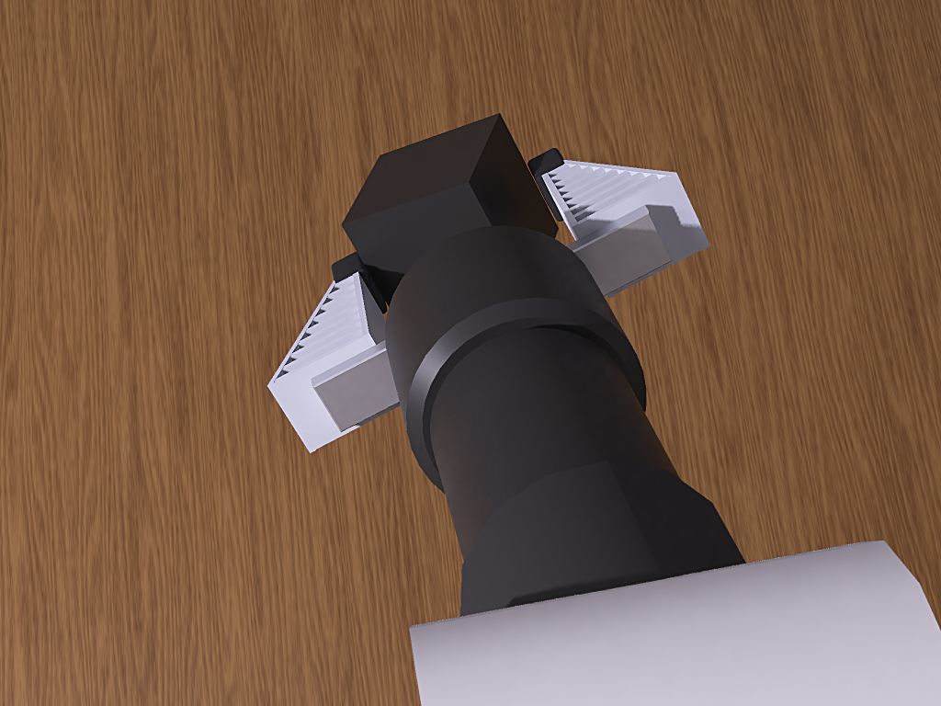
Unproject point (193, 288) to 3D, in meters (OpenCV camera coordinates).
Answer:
(-0.272, -0.064, 1.653)

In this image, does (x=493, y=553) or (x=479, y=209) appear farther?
(x=479, y=209)

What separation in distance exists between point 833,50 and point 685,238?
131.8 cm

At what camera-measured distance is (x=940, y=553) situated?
1.549 meters

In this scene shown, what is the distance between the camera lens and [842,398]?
1604 millimetres

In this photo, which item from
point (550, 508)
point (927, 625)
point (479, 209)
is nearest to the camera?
point (927, 625)

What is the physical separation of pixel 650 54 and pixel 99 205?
1.907ft

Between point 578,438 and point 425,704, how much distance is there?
0.346 feet

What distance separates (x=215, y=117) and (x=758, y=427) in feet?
2.066

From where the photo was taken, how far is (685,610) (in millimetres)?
283

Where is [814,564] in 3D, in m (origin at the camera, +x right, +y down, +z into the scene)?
(0.060, 0.037, 0.292)

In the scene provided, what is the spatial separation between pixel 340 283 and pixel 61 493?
1109mm

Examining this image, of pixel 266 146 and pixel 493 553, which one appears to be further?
pixel 266 146

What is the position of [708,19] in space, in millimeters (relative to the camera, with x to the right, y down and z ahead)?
(247, -346, 1753)

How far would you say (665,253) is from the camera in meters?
0.483

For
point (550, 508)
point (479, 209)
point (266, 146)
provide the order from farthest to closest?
point (266, 146) → point (479, 209) → point (550, 508)

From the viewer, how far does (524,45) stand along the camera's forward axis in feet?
5.726

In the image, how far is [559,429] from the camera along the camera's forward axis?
0.370 m

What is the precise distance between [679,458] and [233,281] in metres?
0.466

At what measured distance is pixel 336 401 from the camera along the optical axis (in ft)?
1.598

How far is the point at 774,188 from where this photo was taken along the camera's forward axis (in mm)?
1683

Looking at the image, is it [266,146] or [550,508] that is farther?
[266,146]

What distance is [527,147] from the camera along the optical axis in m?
1.703
